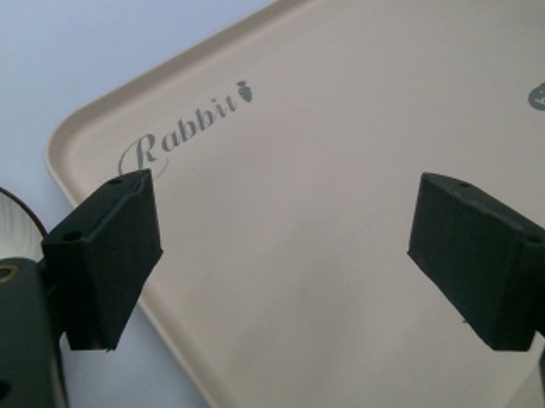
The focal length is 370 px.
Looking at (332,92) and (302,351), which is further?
(332,92)

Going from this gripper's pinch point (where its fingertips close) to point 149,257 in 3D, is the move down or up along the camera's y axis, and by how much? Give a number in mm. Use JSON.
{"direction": "down", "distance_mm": 19}

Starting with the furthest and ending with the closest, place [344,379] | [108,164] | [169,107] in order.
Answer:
[169,107] → [108,164] → [344,379]

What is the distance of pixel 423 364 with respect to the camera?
160mm

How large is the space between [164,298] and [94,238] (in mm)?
107

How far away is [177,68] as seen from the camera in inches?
9.79

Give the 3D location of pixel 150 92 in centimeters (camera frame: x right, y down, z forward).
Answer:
(-8.1, -7.4, 24.1)

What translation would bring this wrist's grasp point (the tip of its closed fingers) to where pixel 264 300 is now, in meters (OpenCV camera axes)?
(-0.005, 0.050, 0.065)

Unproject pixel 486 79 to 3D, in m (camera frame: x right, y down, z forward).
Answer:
(0.141, -0.083, 0.247)

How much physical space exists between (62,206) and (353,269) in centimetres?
16.1

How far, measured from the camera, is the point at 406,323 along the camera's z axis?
0.551 feet

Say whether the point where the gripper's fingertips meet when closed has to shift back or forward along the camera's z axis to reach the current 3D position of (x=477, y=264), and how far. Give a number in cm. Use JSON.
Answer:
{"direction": "back", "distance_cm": 2.2}

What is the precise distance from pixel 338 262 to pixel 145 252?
0.108 metres

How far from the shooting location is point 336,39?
268 millimetres

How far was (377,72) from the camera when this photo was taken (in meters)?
0.251

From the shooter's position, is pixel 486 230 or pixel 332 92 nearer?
pixel 486 230

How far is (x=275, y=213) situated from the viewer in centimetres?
19.7

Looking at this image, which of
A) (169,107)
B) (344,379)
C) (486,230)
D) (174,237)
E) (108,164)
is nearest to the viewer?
(486,230)

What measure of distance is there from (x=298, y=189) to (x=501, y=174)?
0.114 meters

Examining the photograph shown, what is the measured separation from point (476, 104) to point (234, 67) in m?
0.159

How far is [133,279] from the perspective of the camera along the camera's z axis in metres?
0.091

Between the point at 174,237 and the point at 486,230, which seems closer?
the point at 486,230

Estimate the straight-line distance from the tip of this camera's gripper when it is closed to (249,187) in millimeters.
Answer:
98

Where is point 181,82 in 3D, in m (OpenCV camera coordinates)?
(-0.062, -0.082, 0.247)

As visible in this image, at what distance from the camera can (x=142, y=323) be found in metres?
0.170

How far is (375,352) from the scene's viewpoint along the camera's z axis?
0.530 feet

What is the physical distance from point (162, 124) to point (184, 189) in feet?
0.170
